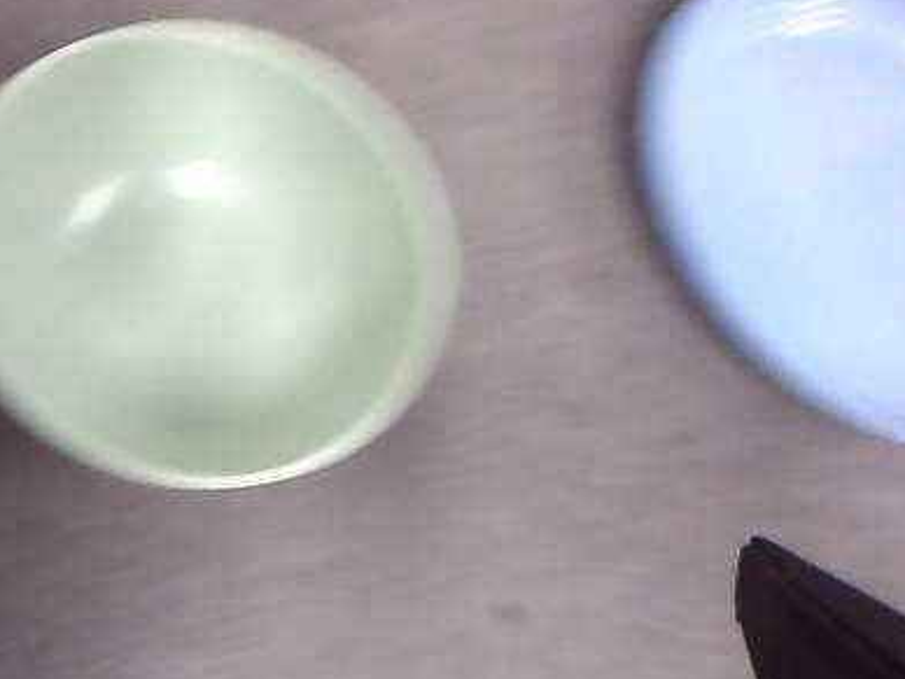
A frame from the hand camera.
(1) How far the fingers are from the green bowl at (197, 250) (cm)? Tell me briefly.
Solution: That's about 24 centimeters.
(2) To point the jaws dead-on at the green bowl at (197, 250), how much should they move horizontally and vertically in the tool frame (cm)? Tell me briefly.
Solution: You'd move 5 centimeters left and 3 centimeters down.
